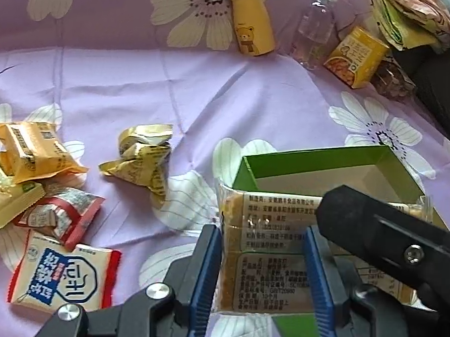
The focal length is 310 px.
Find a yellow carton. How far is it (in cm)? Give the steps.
Pixel: (356, 57)
Endpoints: (338, 44), (376, 71)
Span in the image = sqrt((376 - 338)^2 + (71 - 44)^2) = 47 px
Real span: about 9.6 cm
Depth = focal length * real span / span in the image = 310 * 9.6 / 47 = 63.3 cm
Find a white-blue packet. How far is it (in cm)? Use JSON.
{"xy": [63, 275], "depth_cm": 19.4}
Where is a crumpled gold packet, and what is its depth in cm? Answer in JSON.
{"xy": [143, 156], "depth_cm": 26.0}
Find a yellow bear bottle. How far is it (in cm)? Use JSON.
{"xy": [252, 23], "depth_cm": 52.2}
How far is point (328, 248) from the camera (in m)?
0.099
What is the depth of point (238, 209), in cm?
11.6
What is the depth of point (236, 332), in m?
0.223
